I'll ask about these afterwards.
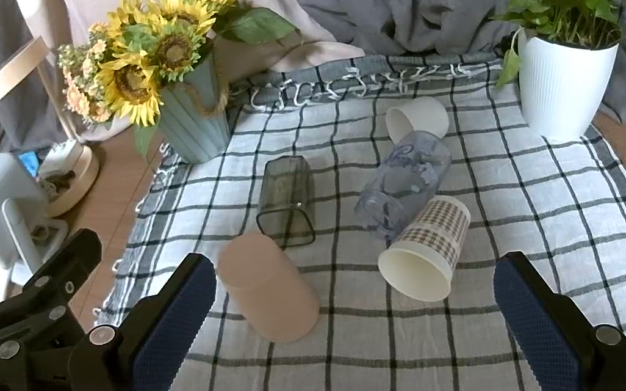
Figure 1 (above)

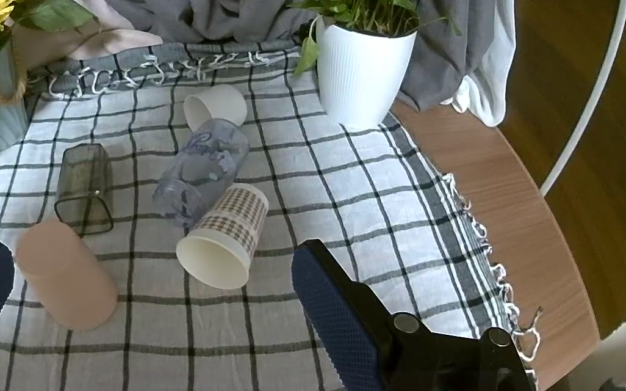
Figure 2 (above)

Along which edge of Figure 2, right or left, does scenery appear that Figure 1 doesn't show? right
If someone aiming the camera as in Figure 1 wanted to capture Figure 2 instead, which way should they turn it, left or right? right
